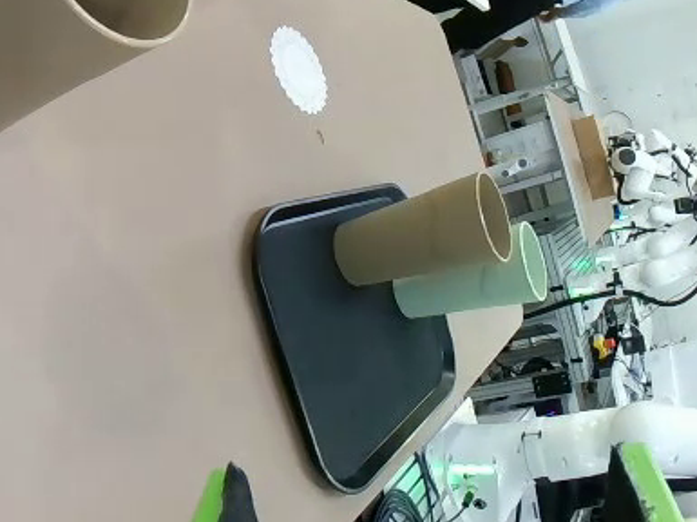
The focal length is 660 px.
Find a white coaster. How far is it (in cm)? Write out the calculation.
Pixel: (297, 71)
Edges: (280, 28), (317, 115)
Apparent size = √((317 - 280)² + (115 - 28)²) = 95 px
Actual size ≈ 10.1 cm
Depth = focal length · actual size / apparent size = 660 · 10.1 / 95 = 70.2 cm
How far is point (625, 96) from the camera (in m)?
4.84
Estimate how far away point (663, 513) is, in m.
0.10
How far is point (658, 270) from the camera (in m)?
2.34
